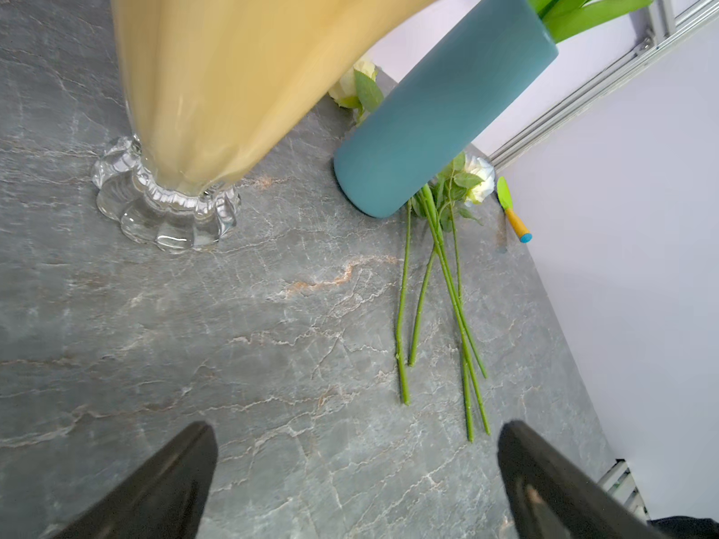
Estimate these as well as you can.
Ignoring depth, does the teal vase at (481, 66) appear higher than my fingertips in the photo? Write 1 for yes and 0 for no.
1.
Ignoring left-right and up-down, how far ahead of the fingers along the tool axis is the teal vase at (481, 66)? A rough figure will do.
The teal vase at (481, 66) is 22 centimeters ahead.
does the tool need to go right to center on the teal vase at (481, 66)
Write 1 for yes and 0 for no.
1
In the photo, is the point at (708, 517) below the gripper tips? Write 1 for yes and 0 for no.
1.
